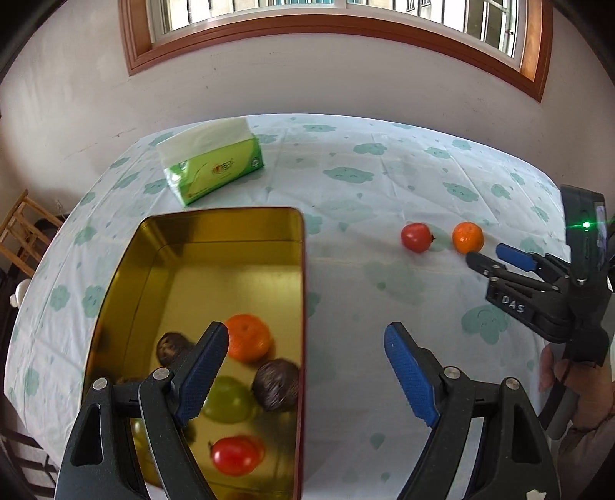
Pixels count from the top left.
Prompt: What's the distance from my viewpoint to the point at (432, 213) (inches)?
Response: Around 10.8 inches.

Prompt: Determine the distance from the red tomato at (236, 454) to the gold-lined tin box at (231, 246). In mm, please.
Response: roughly 197 millimetres

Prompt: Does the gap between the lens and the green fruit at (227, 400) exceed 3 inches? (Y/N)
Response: Y.

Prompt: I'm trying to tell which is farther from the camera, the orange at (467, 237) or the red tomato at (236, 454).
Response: It would be the orange.

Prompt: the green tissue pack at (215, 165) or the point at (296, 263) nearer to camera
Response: The point at (296, 263) is closer.

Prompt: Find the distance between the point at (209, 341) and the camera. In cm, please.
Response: Its depth is about 9.3 centimetres.

